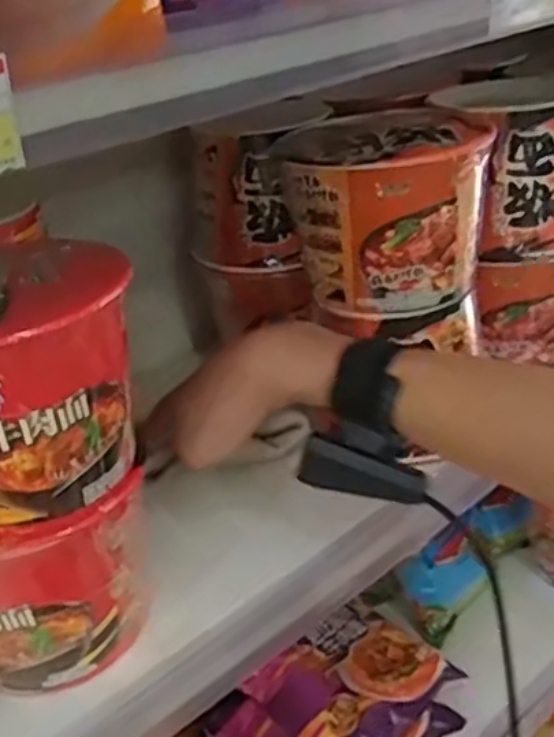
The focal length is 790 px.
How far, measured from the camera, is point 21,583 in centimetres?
40.5

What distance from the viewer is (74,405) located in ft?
1.134

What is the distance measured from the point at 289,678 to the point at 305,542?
0.724 ft

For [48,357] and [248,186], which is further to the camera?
[248,186]

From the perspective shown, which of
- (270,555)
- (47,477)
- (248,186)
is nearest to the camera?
(47,477)

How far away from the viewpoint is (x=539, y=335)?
628 millimetres

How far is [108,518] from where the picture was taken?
1.272 feet

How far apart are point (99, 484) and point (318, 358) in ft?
0.448

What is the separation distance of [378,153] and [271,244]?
0.156 meters

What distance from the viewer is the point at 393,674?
0.694 m

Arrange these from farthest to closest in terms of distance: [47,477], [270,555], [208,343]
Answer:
[208,343]
[270,555]
[47,477]

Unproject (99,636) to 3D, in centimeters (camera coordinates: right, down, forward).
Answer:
(-9.2, 13.7, 41.6)

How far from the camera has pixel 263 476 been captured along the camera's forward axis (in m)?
0.550

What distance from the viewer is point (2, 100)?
0.262 metres

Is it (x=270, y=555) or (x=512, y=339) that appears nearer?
(x=270, y=555)

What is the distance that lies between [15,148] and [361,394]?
0.731 feet

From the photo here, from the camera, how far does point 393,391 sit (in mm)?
412

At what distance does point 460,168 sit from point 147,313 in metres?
0.336

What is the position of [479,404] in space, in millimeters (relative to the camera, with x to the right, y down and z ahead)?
(99, 17, 400)

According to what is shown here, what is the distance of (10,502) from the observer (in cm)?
35.3

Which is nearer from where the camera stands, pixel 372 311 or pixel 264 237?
pixel 372 311

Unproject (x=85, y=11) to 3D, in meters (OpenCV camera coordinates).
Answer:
(-0.071, -0.133, 0.282)

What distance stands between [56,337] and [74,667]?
0.578ft
